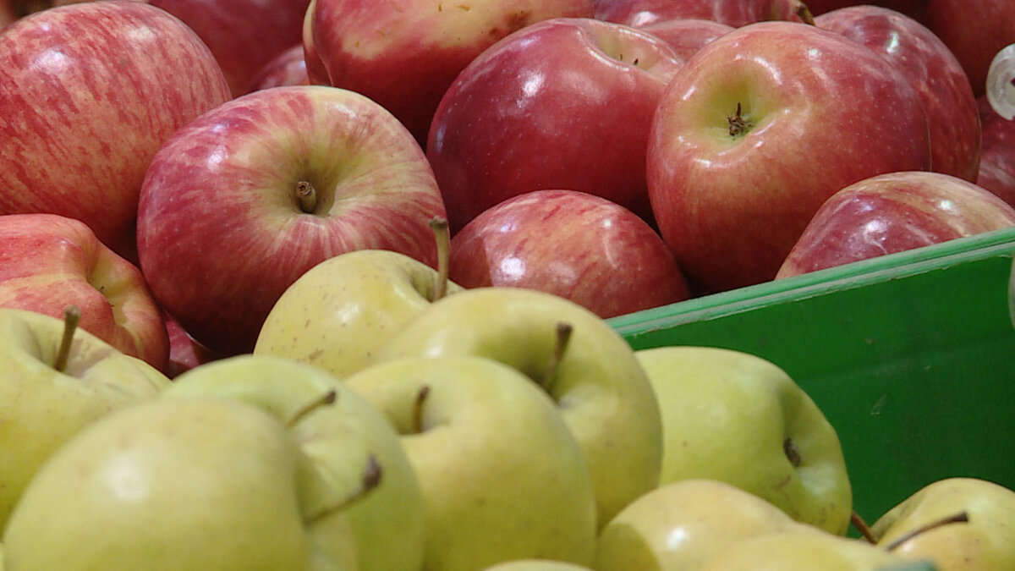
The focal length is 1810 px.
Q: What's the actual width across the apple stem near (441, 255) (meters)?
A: It measures about 0.003 m.
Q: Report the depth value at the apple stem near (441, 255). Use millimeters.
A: 434 mm from the camera.
